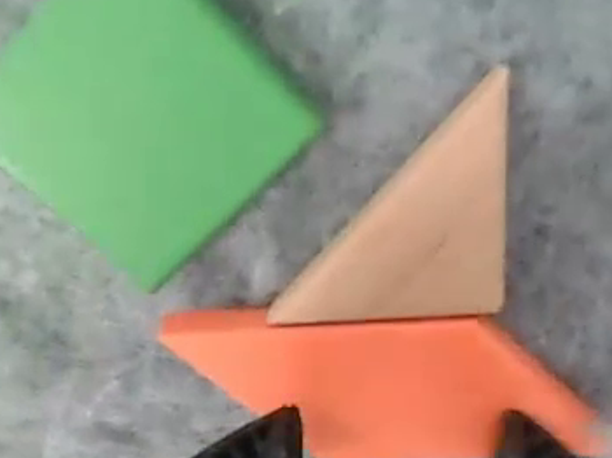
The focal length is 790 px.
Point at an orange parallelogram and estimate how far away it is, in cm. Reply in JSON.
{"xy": [382, 373], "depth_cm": 13.0}
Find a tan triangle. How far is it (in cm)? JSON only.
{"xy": [417, 249], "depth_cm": 12.1}
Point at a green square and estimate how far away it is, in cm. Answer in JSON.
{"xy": [137, 100], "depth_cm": 11.2}
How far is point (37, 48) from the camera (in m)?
0.110
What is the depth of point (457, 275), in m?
0.123
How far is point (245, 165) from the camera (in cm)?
11.6
